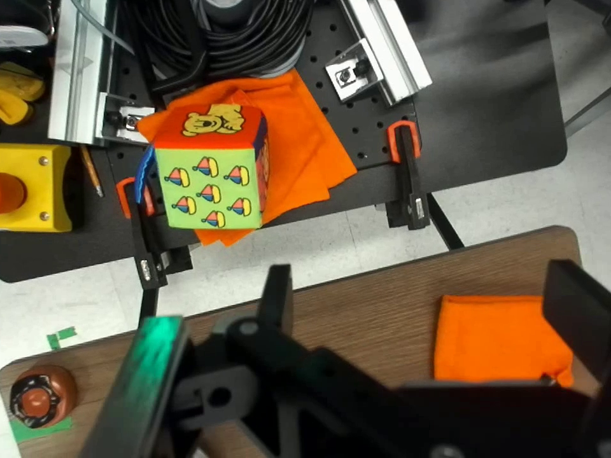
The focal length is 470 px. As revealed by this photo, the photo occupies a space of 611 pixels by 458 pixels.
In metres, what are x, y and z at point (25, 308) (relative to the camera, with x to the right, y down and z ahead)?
(-0.734, 0.210, 1.292)

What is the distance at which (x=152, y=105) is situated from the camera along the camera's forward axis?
466mm

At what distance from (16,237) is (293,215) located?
273 millimetres

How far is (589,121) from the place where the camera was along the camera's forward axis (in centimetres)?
101.4

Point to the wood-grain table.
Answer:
(369, 312)

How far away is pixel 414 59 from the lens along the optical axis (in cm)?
42.7

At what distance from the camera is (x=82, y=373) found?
504mm

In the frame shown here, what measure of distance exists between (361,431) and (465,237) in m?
1.189

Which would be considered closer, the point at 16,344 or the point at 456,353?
the point at 456,353

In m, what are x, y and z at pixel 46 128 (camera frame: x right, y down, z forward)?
(-0.249, -0.097, 0.471)

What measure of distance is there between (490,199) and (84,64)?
3.325 feet

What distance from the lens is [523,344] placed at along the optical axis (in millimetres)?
469

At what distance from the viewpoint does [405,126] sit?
1.481 feet

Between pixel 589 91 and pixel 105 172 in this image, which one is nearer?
pixel 105 172

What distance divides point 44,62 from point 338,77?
27.7 centimetres

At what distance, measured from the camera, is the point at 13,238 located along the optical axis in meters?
0.485

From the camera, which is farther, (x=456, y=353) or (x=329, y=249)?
(x=329, y=249)

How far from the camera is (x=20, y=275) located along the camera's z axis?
0.490 meters
